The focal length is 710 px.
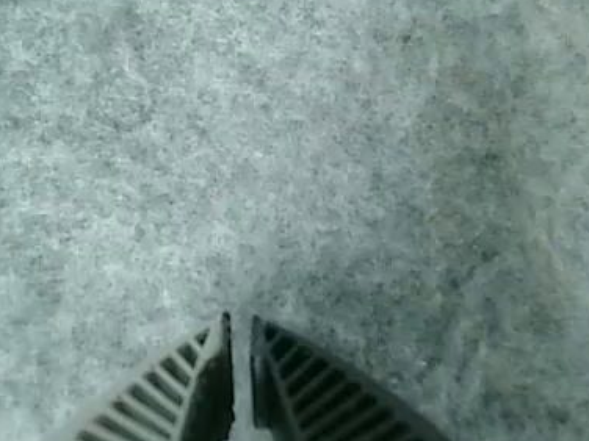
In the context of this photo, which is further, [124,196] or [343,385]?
[124,196]

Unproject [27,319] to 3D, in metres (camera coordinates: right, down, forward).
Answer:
(-0.058, 0.021, 0.155)

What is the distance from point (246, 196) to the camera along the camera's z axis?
0.157 meters

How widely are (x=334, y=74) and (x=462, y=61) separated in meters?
0.030

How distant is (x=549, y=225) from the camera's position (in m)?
0.160

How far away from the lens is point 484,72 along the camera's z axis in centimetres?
16.2

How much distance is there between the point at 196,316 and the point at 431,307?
0.170 ft

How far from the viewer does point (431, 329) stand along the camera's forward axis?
0.518 feet

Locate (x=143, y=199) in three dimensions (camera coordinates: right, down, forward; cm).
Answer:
(-3.3, -0.5, 15.6)

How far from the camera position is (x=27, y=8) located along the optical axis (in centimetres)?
15.7

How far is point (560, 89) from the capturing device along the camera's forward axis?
0.162m

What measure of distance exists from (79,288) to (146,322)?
1.6 centimetres

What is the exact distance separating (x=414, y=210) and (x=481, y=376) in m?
0.039

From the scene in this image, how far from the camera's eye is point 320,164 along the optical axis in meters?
0.159

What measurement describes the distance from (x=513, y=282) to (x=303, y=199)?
5.0cm

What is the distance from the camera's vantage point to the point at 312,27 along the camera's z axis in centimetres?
16.0

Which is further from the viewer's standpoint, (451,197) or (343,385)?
(451,197)

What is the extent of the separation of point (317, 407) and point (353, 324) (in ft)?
0.188

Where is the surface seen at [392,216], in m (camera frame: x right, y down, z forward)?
(0.022, -0.001, 0.159)

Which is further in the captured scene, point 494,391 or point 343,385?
point 494,391

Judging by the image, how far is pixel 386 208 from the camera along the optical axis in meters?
0.159
